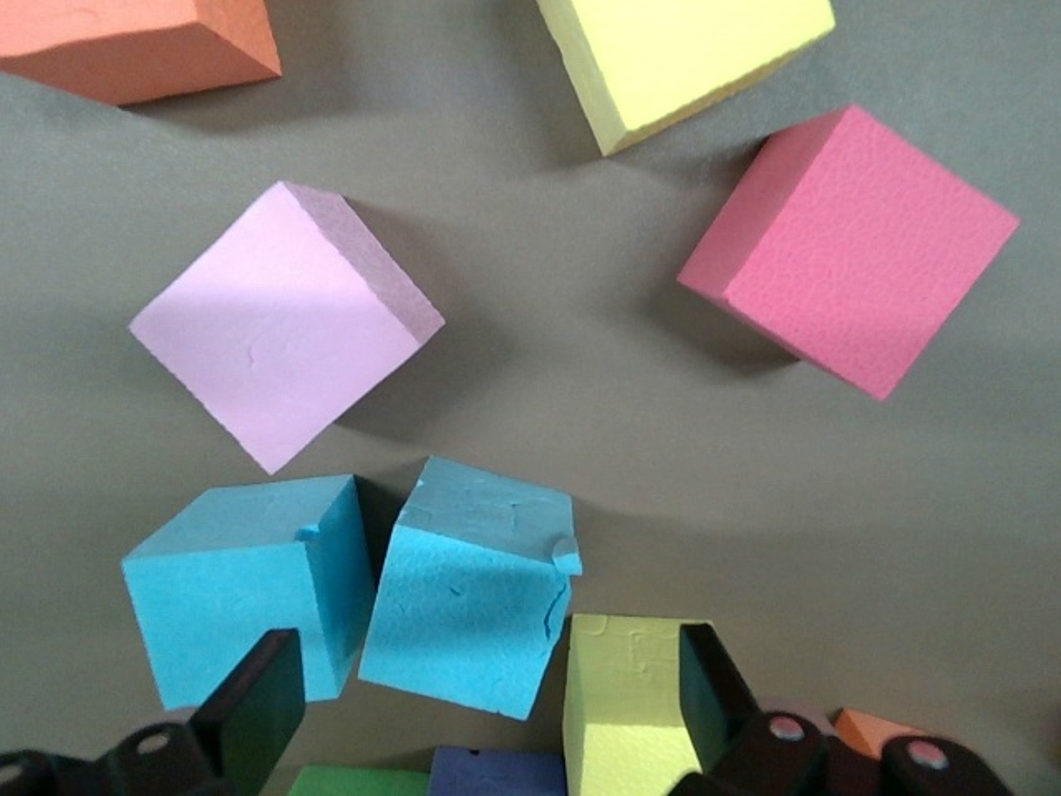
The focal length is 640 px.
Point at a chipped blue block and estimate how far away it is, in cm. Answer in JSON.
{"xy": [481, 564], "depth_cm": 20.0}
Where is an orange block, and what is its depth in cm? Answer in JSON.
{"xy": [105, 50], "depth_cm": 17.2}
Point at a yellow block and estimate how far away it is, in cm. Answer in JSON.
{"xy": [650, 62], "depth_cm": 16.4}
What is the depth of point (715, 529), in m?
0.26
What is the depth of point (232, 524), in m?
0.22
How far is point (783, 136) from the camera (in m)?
0.21
